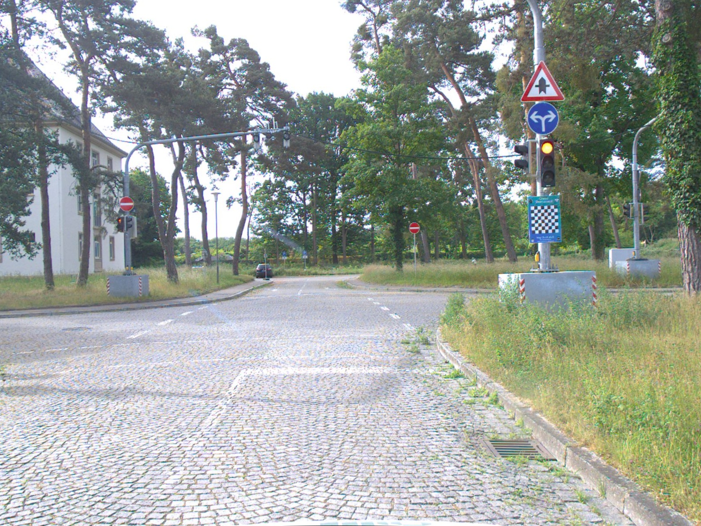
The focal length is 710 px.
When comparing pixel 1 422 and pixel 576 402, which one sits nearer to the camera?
pixel 576 402

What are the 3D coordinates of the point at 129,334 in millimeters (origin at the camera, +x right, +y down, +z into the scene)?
(-5173, 1584, 16470)

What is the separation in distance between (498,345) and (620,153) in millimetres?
39931

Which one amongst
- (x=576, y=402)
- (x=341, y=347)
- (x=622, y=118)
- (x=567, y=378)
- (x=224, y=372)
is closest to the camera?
(x=576, y=402)

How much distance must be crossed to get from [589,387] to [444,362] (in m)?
3.97

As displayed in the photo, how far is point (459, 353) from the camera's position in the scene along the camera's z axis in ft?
35.5

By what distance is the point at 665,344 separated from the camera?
29.3 feet

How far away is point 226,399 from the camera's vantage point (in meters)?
7.97

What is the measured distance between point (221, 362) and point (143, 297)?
19739 mm

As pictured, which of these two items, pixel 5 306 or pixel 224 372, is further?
pixel 5 306

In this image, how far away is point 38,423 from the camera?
7322 millimetres

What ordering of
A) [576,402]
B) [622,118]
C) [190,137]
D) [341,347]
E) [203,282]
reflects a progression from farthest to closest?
[622,118] > [203,282] > [190,137] > [341,347] > [576,402]

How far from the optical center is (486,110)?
41.6 metres

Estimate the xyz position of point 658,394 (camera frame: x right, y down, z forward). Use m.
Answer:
(2.48, 1.01, 5.75)

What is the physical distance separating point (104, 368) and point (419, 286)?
2773 cm

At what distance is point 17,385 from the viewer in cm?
1046

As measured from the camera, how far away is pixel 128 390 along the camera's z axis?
886 cm

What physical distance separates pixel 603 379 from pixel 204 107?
2994 cm

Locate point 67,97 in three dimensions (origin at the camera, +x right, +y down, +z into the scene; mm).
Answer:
(-12846, -7175, 31898)

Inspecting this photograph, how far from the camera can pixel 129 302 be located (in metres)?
28.7

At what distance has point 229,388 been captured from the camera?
867cm

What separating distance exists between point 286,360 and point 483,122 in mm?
32883

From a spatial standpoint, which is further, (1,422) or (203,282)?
(203,282)
